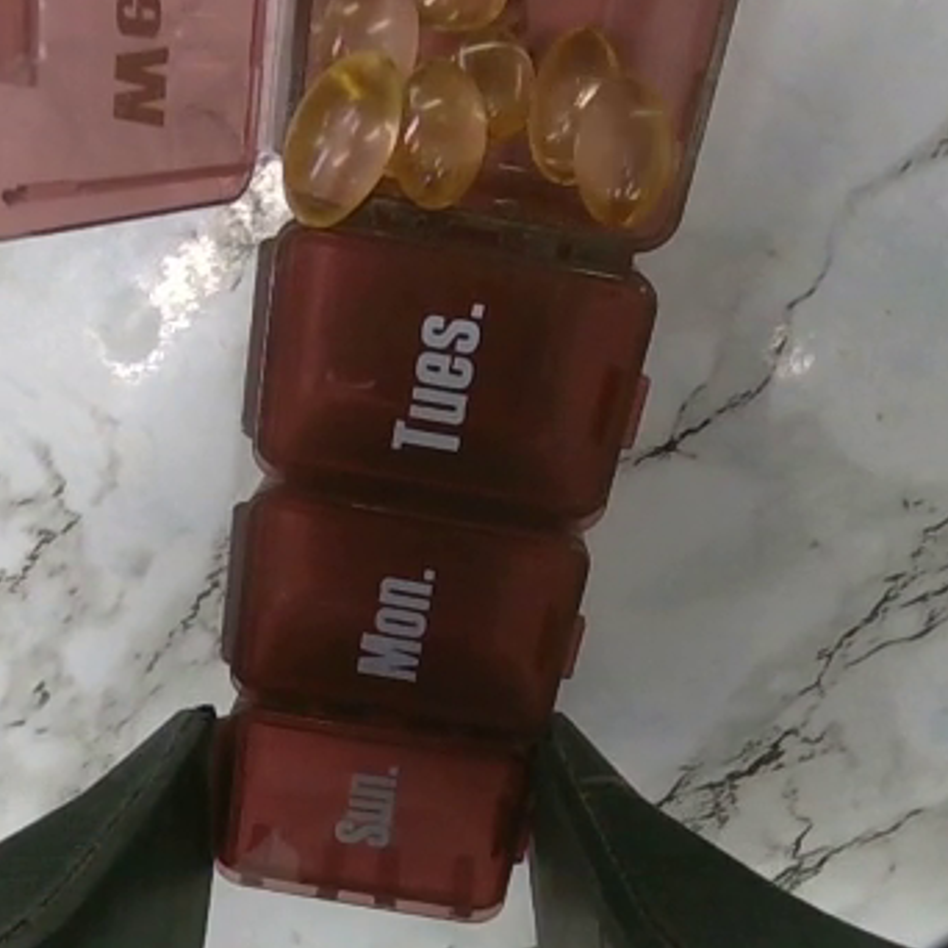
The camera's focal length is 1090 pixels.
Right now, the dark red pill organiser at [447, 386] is 6 cm from the gripper tips.
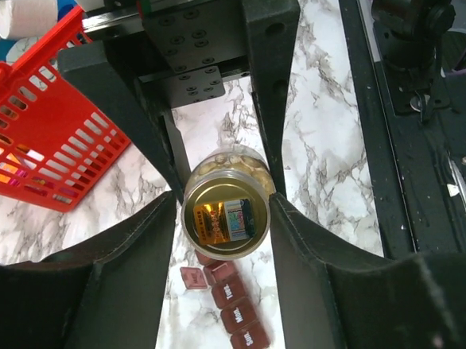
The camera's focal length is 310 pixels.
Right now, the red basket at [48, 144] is 38 cm from the gripper tips.
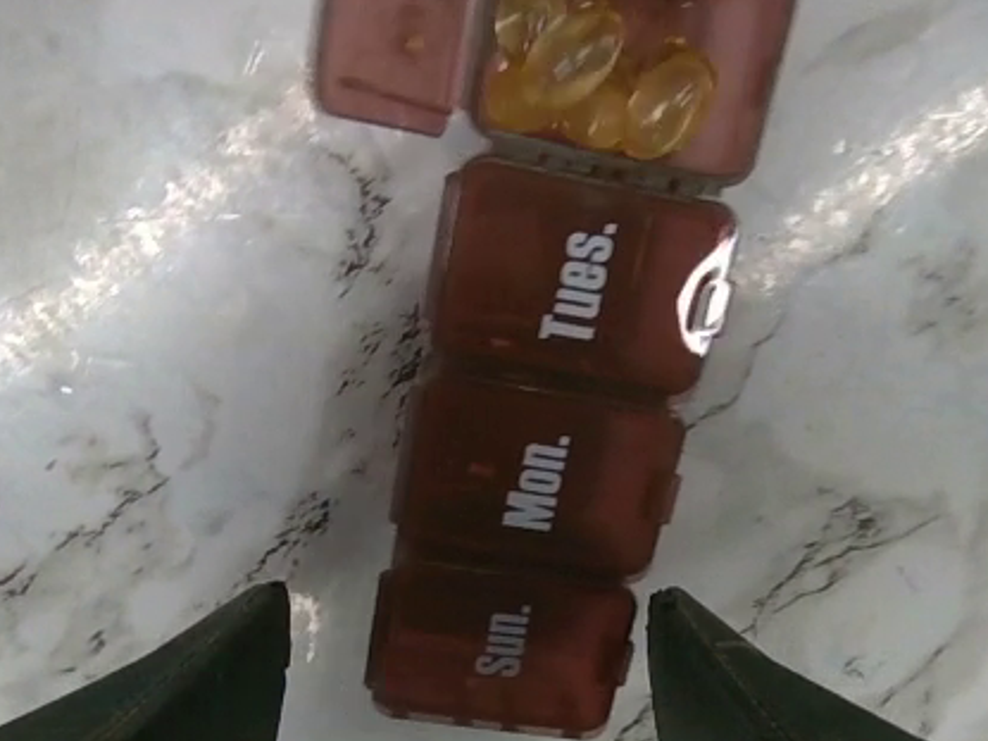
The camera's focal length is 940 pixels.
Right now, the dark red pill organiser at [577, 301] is 5 cm from the gripper tips.
